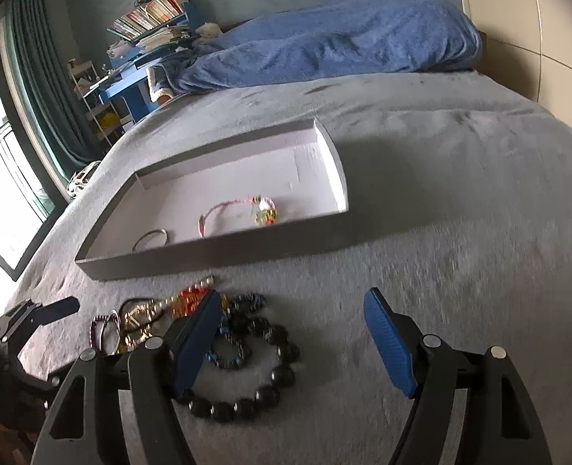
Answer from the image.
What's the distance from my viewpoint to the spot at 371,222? Roughly 19.8 cm.
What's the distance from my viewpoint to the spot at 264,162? Roughly 30.7 cm.
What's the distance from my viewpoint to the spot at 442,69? Roughly 59.8 cm.
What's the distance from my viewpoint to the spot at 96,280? Roughly 22.9 cm.
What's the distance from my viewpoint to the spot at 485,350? Roughly 10.0 cm.
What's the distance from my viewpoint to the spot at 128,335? Roughly 16.4 cm.
